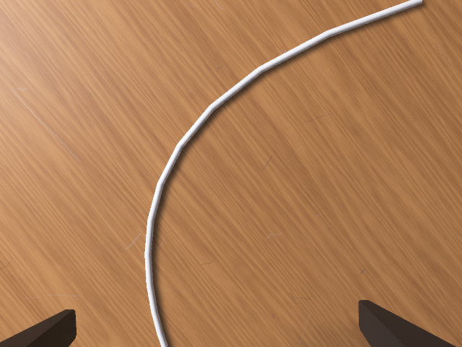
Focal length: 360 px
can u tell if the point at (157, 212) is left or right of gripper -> Left
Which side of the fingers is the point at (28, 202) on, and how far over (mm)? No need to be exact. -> 125 mm left
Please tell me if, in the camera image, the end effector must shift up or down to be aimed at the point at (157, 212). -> Up
